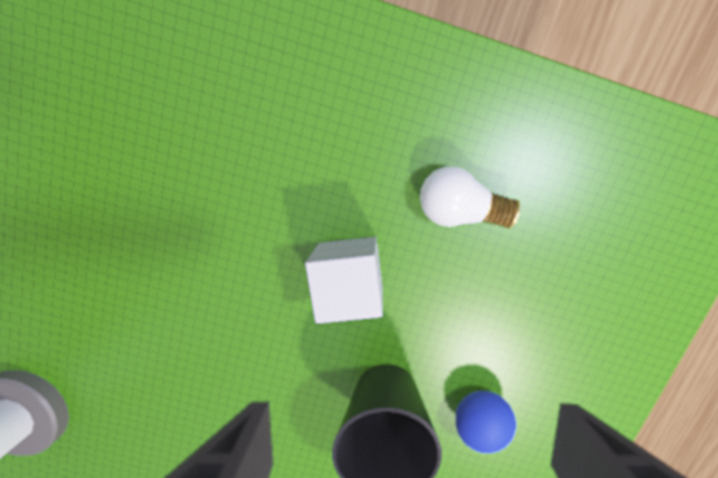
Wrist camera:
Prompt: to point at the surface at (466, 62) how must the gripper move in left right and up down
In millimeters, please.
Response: right by 65, up by 129

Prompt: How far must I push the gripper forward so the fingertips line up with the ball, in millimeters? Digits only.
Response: 249

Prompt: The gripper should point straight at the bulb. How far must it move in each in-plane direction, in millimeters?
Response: right by 62, up by 25

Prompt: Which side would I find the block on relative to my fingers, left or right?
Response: left

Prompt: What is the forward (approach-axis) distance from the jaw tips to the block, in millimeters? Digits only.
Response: 232

